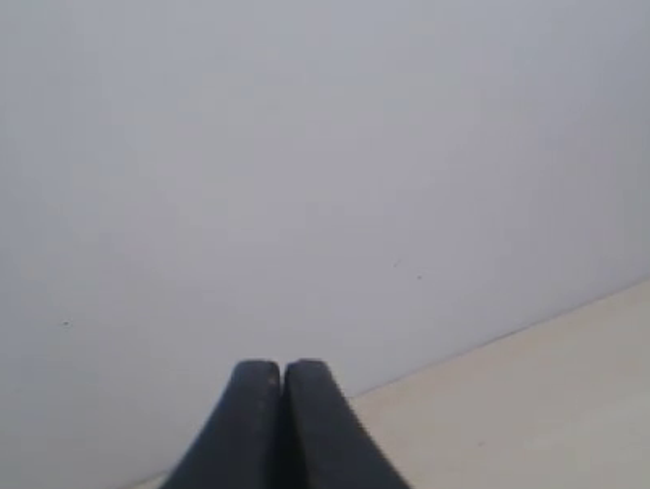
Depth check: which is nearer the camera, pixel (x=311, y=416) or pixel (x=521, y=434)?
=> Pixel (x=311, y=416).
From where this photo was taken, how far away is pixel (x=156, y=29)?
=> Approx. 59.8 centimeters.
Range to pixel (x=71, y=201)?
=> Approx. 63.6 centimeters.
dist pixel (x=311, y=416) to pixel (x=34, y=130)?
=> Approx. 57.4 centimeters.
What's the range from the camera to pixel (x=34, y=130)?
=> Approx. 61.3 centimeters.
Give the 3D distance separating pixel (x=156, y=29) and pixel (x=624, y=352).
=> Approx. 43.2 centimeters.
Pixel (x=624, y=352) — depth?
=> Approx. 62.7 centimeters.
